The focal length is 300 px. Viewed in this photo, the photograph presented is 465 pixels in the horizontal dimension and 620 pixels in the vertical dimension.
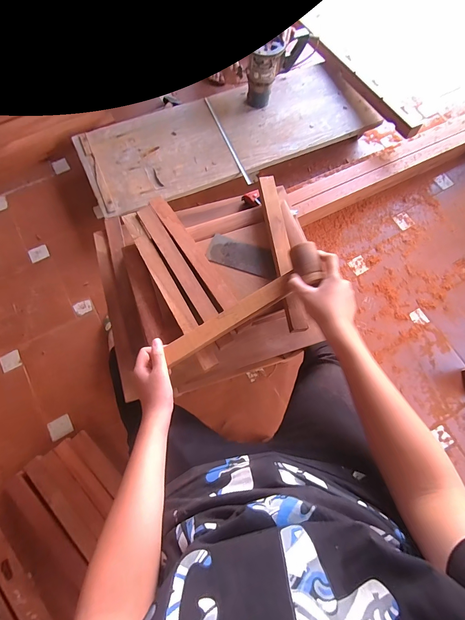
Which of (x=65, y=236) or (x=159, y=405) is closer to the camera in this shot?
(x=159, y=405)

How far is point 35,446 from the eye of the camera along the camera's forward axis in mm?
1016

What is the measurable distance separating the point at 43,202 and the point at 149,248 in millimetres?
1080

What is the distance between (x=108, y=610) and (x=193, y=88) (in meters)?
1.85

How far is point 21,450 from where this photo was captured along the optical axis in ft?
3.31

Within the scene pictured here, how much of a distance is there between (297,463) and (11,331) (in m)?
1.20

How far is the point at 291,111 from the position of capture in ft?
4.53

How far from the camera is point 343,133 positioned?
1.35 metres

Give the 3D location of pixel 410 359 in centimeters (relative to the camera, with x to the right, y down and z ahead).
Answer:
(67.0, 18.7, 113.5)

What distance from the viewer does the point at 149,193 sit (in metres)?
1.20

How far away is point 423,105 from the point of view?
1594 mm

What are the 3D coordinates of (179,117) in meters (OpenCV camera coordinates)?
(-0.237, -0.861, 1.347)

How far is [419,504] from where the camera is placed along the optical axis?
0.34 meters

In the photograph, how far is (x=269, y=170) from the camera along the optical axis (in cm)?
140.2

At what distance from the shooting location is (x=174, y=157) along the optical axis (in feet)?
4.16

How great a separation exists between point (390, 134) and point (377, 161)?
0.981ft

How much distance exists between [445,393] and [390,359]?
0.22 m

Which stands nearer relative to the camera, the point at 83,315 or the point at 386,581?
the point at 386,581

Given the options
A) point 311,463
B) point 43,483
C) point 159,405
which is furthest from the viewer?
point 43,483

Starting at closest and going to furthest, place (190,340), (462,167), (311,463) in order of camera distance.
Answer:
(311,463) → (190,340) → (462,167)

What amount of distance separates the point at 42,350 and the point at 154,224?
817 millimetres

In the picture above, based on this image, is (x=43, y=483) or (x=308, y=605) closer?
(x=308, y=605)

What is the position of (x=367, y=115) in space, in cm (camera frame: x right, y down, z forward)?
(61.6, -88.9, 137.5)
